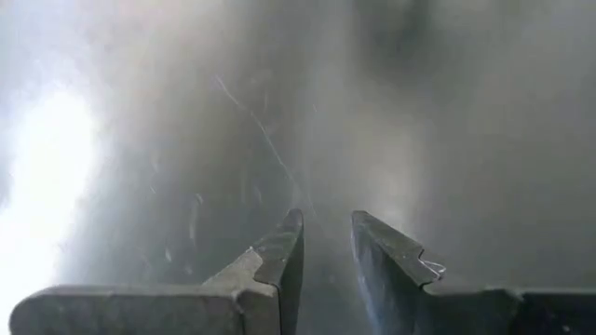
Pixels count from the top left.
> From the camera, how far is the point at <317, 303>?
0.183m
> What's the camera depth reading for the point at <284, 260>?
0.068m
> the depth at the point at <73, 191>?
0.225m
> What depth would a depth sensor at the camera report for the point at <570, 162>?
0.190m
